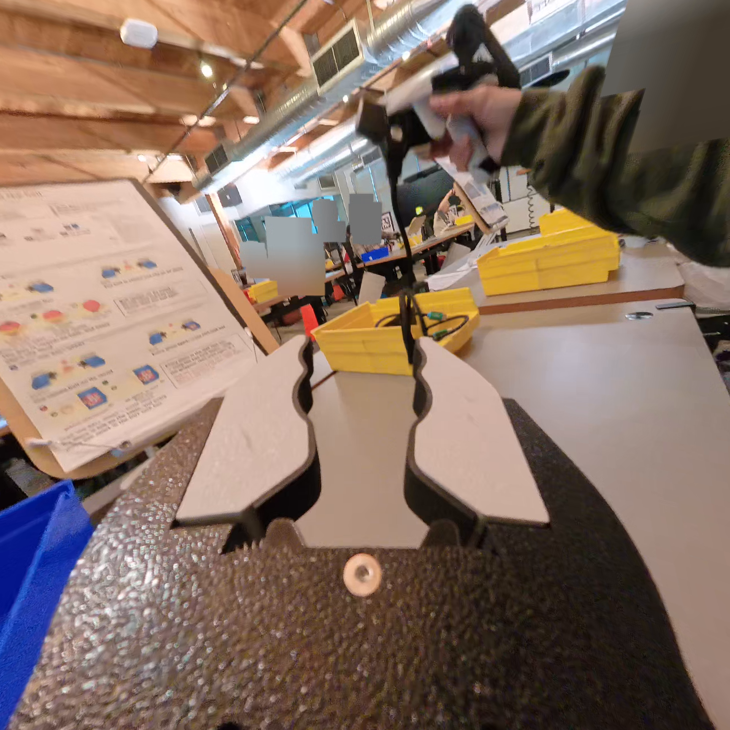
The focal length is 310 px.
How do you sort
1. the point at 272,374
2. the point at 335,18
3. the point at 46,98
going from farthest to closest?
the point at 335,18 → the point at 46,98 → the point at 272,374

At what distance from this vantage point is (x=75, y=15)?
2.343m

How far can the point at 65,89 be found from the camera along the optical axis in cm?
310.4

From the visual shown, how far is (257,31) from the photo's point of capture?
335.7cm

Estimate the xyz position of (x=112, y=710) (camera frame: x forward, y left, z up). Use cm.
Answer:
(3.7, 3.0, -4.2)

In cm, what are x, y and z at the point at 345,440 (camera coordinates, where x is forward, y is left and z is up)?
(44.2, 2.9, -11.0)

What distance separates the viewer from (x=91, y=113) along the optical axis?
13.091ft

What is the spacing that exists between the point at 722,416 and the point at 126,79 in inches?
215.96

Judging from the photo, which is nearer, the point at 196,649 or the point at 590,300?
the point at 196,649

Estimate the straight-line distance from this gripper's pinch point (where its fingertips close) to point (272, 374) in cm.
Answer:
5.4

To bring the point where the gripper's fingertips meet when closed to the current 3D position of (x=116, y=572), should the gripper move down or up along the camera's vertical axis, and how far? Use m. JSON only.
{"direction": "down", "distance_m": 0.046}

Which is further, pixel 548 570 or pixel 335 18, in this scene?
pixel 335 18

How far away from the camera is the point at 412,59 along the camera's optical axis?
483.1 centimetres

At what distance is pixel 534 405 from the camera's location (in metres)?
0.393

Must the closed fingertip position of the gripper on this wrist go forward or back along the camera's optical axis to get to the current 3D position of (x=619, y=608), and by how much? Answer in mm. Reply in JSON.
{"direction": "back", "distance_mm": 94}

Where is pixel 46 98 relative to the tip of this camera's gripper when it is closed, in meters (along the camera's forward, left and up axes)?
(2.909, 3.169, 2.647)

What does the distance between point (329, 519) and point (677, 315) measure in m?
0.618

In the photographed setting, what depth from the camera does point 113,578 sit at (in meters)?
0.052

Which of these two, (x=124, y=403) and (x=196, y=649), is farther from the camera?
(x=124, y=403)

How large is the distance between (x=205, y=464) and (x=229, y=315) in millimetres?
516

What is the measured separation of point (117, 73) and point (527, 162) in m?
5.185

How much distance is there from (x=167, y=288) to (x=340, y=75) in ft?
13.233

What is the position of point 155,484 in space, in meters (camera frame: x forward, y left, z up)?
(0.067, 0.046, -0.026)

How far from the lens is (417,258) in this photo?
12.032 ft

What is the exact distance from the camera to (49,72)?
300.5cm

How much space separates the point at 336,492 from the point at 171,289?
419mm

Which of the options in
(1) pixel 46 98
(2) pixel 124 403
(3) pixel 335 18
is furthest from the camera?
(3) pixel 335 18
